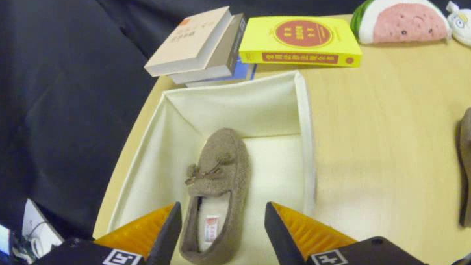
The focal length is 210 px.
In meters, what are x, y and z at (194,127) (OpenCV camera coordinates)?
(-0.067, -0.010, 0.342)

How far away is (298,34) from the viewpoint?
42.4 cm

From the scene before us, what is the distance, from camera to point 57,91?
0.60 metres

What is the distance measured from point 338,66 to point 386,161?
0.887 feet

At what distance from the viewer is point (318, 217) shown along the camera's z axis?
9.90 inches

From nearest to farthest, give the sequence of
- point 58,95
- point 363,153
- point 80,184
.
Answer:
point 363,153, point 58,95, point 80,184

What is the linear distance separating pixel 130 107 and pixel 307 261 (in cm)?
101.2

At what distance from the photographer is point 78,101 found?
0.69 meters

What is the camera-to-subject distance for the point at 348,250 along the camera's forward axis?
71 mm

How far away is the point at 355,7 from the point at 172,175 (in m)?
0.83

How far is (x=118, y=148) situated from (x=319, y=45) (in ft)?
3.10

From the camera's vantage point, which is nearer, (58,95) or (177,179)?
(177,179)

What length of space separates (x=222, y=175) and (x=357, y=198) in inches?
7.82

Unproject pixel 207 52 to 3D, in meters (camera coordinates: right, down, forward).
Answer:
(-0.062, -0.207, 0.443)

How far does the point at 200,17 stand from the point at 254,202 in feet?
2.03

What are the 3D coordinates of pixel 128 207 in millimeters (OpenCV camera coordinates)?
(-129, 110, 217)

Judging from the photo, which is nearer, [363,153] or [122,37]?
[363,153]

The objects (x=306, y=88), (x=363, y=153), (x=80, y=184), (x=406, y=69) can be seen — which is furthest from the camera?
(x=80, y=184)

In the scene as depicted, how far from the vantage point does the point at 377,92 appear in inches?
13.21

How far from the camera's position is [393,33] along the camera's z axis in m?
0.33

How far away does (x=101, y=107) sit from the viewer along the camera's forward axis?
2.589ft

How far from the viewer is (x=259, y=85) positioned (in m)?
0.23

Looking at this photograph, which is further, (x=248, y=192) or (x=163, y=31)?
(x=163, y=31)
